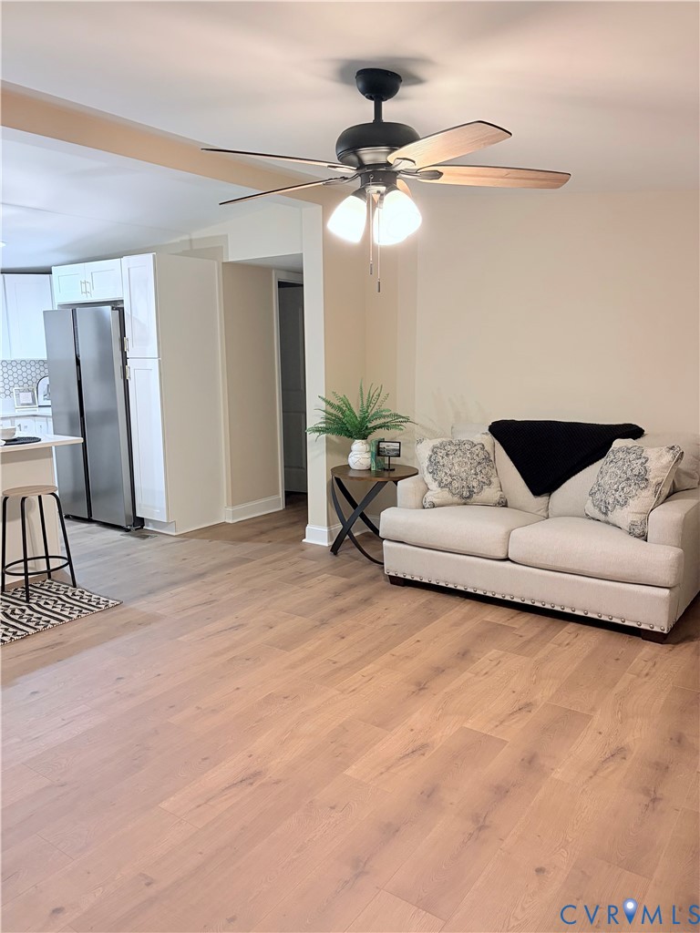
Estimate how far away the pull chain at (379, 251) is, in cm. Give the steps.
Endpoints: (378, 197), (379, 293)
Real size ≈ 32.9 cm
Size in pixels = √((379 − 378)² + (293 − 197)²) = 96 px
Focal length ≈ 700 px
Distance = focal length × real size ÷ size in pixels = 700 × 32.9 ÷ 96 = 239.9 cm
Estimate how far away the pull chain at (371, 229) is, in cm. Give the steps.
Endpoints: (371, 194), (371, 275)
Real size ≈ 28.0 cm
Size in pixels = 275 − 194 = 81 px
Distance = focal length × real size ÷ size in pixels = 700 × 28.0 ÷ 81 = 242.0 cm
